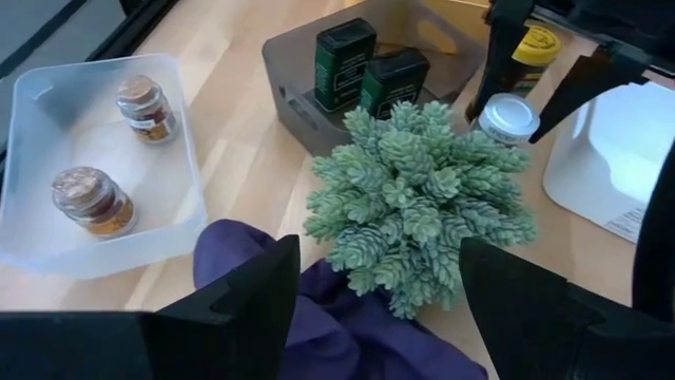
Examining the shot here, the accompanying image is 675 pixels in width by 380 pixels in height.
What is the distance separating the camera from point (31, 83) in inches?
11.47

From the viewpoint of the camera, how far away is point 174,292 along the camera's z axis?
0.275 m

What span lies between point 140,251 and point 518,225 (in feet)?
0.879

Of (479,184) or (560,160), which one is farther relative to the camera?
(560,160)

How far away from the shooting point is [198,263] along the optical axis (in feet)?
0.725

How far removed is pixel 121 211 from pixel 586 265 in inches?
16.56

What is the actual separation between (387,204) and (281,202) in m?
0.140

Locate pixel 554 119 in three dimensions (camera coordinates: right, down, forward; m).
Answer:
(0.165, -0.057, 0.261)

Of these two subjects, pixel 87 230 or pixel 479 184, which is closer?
pixel 479 184

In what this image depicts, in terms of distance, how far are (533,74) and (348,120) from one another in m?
0.216

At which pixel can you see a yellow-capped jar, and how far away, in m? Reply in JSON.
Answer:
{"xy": [527, 53], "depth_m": 0.316}

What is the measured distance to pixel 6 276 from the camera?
269mm

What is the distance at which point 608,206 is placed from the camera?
1.082 ft

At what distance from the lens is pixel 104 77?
1.037 ft

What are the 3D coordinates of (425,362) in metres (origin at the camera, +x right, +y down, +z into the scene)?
(0.054, 0.108, 0.218)

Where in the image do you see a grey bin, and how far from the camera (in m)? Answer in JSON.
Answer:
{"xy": [290, 57], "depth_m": 0.329}

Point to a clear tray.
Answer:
(42, 138)

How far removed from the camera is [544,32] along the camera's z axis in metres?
0.337

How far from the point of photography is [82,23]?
1.695m

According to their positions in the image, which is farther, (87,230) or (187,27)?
(187,27)
